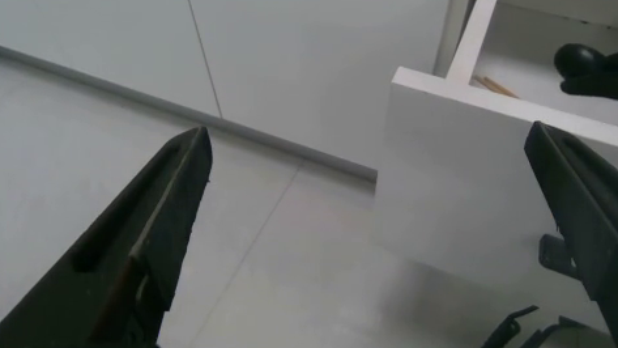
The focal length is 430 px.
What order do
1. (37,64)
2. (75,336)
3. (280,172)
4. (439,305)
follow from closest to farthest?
(75,336)
(439,305)
(280,172)
(37,64)

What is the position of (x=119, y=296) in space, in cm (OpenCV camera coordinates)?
(-3.3, 2.1, 7.8)

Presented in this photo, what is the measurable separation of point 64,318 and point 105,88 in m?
1.082

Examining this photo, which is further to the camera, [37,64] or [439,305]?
[37,64]

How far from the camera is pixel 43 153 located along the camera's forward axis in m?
0.941

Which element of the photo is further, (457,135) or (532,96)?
(532,96)

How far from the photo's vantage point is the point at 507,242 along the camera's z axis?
336 mm

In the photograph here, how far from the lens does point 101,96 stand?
102.5cm

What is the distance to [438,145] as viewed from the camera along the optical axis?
0.293 meters

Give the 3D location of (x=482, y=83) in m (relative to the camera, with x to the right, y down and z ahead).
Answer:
(0.211, -0.112, 0.512)

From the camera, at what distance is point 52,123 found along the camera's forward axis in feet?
3.232

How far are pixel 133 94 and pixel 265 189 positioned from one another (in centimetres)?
39.1

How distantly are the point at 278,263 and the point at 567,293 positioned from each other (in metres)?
0.507

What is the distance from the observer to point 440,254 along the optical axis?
1.275ft

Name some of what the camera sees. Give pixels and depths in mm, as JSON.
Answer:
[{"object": "grey tiled floor", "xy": [119, 114], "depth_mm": 990}]

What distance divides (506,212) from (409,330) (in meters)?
0.440

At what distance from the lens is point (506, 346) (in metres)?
0.633

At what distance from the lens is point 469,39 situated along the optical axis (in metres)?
0.349
